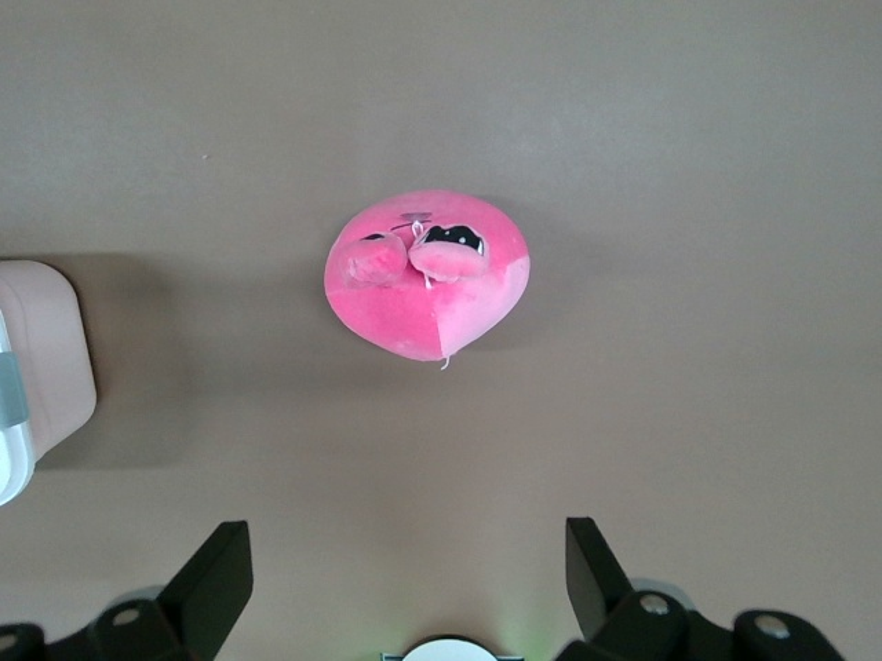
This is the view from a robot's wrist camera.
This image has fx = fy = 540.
Horizontally speaking, is the plush between the lid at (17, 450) and the right edge of the image? -> yes
Measuring in pixels up from the bottom edge of the photo, is the plush at a greater height than the lid? -> yes
Would 'it's to the right of the lid' be a correct hint for locating the plush in this photo? -> yes
